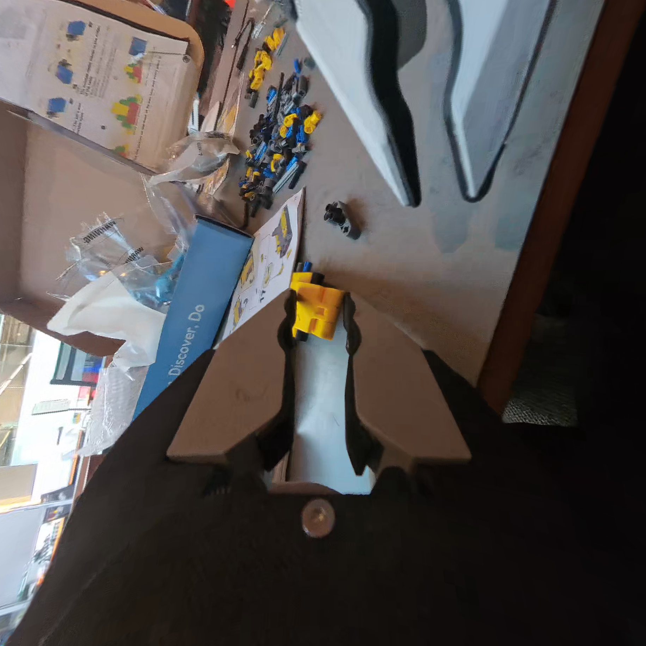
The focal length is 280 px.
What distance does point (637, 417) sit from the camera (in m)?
0.138

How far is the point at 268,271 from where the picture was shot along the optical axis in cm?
23.9

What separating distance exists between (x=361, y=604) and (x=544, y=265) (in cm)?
11.6

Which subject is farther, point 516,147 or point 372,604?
point 516,147

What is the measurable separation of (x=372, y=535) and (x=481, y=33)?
0.103 meters

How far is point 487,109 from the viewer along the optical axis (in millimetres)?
70

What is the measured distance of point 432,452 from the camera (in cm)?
6.5

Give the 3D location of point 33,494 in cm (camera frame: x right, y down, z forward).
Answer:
(-349.0, 206.8, 340.4)

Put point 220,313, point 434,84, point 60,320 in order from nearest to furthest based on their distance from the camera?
point 434,84
point 60,320
point 220,313

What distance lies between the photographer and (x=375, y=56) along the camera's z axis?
7.9 centimetres

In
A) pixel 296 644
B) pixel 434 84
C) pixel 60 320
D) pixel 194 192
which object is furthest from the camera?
pixel 194 192

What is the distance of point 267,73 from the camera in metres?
0.357

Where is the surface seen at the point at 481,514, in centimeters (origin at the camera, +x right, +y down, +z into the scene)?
(3.0, 3.6, 5.4)

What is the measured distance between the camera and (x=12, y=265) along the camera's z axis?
0.474m

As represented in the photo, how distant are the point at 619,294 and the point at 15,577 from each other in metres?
3.611

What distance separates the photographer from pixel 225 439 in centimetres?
6.7

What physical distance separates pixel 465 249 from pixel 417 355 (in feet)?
0.166

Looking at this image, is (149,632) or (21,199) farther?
(21,199)

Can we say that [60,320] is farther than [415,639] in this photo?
Yes

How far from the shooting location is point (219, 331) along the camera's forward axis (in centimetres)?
32.0

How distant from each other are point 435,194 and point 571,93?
0.049 metres

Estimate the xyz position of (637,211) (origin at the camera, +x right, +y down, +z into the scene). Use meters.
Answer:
(0.146, -0.052, 0.133)

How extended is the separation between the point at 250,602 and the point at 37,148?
2.070ft
